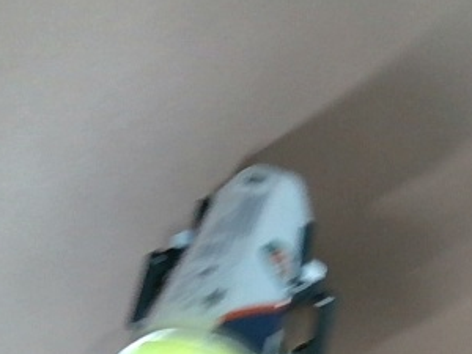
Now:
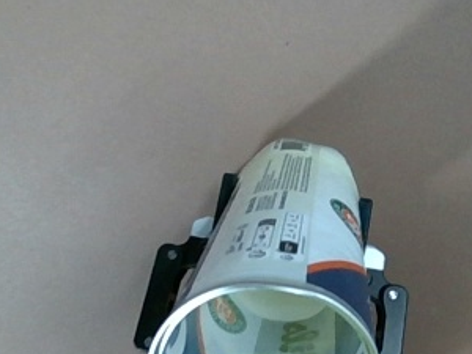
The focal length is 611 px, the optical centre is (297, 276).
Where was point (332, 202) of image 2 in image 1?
[267, 244]
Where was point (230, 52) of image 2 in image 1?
[214, 94]
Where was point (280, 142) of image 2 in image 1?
[251, 171]
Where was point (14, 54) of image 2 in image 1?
[47, 85]
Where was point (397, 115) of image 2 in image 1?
[348, 150]
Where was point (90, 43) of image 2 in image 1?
[105, 80]
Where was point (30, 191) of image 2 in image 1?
[59, 187]
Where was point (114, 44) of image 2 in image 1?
[123, 83]
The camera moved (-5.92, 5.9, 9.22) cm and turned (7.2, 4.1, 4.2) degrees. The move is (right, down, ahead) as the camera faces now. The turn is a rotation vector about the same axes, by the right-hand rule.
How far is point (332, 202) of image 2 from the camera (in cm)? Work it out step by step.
Match in image 1: (267, 244)
Lens distortion: small
With the camera's turn undone = (267, 244) rotated by (-7.2, -4.1, -4.2) degrees = (223, 325)
Disparity in y = 325 - 202 = 123 px
Pixels from centre = 325 - 276 = 49 px
Depth = (focal length * move down - pixels from centre * move ahead) / disparity = (611 * 5.9 - 49 * 9.22) / 123 = (3604.9 - 451.78) / 123 = 3153.12 / 123 = 25.6 cm
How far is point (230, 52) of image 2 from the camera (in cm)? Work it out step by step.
Match in image 1: (214, 94)
Lens distortion: small
With the camera's turn undone = (214, 94) rotated by (-7.2, -4.1, -4.2) degrees = (162, 181)
Disparity in y = 181 - 52 = 129 px
Pixels from centre = 181 - 276 = -95 px
Depth = (focal length * move down - pixels from centre * move ahead) / disparity = (611 * 5.9 - (-95) * 9.22) / 129 = (3604.9 - (-875.9)) / 129 = 4480.8 / 129 = 34.7 cm
